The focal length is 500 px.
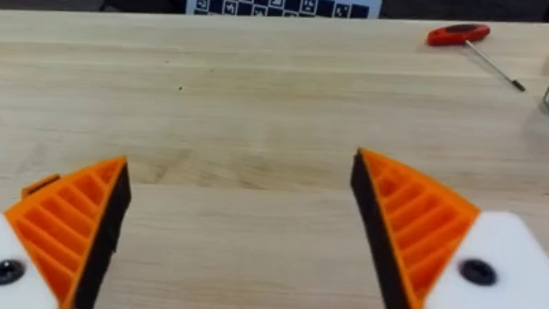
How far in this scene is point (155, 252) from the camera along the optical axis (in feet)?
1.168

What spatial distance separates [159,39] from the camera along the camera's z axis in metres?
0.590

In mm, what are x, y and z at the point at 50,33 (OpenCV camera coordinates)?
(-277, -150, 594)

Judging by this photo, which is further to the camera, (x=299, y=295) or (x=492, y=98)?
(x=492, y=98)

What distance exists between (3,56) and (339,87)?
38.1 cm

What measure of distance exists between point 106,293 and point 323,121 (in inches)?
9.91

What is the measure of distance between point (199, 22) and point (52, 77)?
7.85 inches

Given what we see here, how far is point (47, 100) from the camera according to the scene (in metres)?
0.488

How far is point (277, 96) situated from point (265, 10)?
44.82 inches

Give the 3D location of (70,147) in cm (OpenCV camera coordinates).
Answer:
(-18.2, -0.6, 43.5)

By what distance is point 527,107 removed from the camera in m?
0.510

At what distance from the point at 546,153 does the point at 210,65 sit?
0.333 meters

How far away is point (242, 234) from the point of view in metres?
0.373

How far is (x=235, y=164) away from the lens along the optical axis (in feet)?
1.410

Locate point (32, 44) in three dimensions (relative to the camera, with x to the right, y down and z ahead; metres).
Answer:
(-0.289, -0.131, 0.572)

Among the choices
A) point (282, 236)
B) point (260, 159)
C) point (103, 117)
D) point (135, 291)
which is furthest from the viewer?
point (103, 117)

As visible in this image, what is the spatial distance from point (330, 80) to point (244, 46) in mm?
116

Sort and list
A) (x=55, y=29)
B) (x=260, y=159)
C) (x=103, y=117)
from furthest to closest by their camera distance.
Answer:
(x=55, y=29), (x=103, y=117), (x=260, y=159)

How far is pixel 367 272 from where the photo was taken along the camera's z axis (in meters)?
0.355

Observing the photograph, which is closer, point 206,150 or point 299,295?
point 299,295

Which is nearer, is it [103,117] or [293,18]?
[103,117]

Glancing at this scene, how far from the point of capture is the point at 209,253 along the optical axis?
1.174 feet

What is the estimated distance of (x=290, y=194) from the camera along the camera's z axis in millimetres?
406
